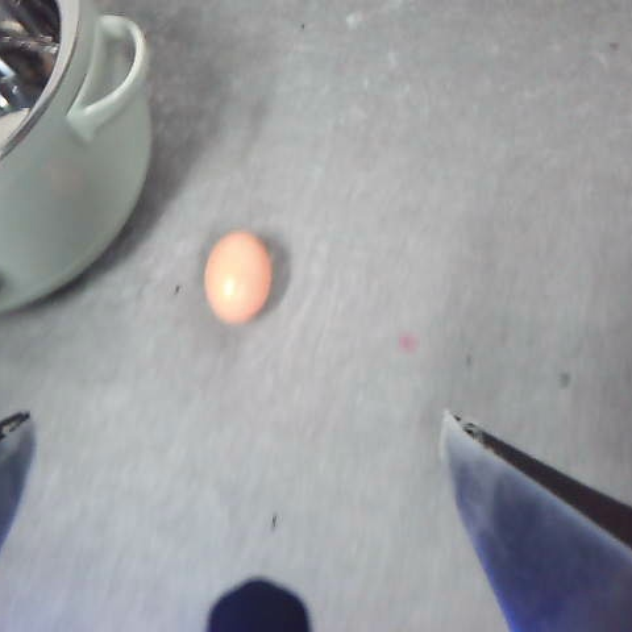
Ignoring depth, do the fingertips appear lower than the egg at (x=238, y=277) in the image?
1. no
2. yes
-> 2
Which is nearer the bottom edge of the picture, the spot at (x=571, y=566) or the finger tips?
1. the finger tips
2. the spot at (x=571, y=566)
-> 2
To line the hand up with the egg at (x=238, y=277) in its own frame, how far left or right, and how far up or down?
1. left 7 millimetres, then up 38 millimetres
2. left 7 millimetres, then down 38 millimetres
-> 2
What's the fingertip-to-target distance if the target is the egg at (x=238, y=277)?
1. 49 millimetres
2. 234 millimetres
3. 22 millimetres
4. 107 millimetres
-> 2
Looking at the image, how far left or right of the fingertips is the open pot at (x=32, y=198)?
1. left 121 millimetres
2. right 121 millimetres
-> 1
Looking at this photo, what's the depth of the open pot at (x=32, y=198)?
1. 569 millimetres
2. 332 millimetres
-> 2
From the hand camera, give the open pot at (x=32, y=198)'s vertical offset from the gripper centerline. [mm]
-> up 13 millimetres
